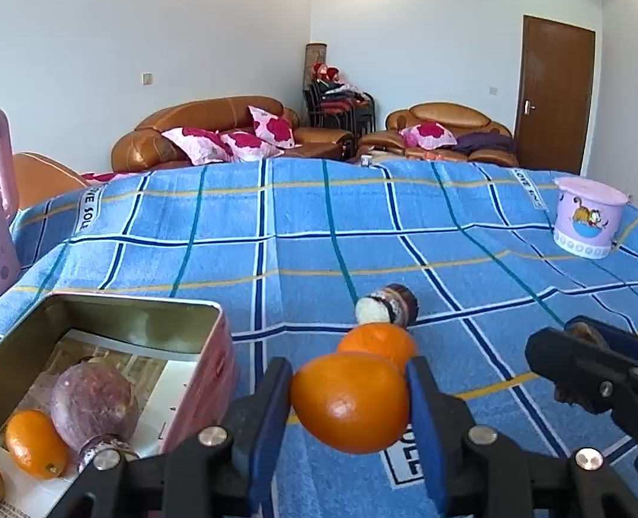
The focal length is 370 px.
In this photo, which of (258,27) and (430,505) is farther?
(258,27)

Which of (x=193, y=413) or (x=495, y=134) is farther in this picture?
(x=495, y=134)

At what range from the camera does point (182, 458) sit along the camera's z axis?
0.07 metres

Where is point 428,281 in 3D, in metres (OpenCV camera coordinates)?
(0.097, 0.020, 0.313)

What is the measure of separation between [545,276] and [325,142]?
315.0 cm

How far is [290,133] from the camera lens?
10.311 ft

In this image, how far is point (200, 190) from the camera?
424mm

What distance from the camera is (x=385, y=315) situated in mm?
229

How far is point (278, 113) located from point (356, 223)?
10.851 ft

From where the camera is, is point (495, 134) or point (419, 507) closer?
point (419, 507)

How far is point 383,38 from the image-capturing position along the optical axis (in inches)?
147.08

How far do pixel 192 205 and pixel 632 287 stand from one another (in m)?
0.52

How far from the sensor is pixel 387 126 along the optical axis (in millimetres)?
3786

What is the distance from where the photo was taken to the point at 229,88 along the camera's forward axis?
3.11 m

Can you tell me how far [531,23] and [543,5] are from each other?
1.043ft

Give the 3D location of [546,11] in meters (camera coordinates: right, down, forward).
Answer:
(2.499, -2.889, 2.807)

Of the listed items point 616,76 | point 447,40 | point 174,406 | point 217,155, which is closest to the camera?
point 174,406

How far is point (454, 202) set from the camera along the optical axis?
0.45 metres

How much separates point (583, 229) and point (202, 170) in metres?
0.48

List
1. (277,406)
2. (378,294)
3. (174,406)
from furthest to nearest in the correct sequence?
1. (378,294)
2. (174,406)
3. (277,406)

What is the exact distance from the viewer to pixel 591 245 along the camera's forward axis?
355 mm

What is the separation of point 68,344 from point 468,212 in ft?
1.51

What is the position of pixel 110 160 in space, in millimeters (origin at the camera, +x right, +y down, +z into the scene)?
(-1491, -707, 2221)
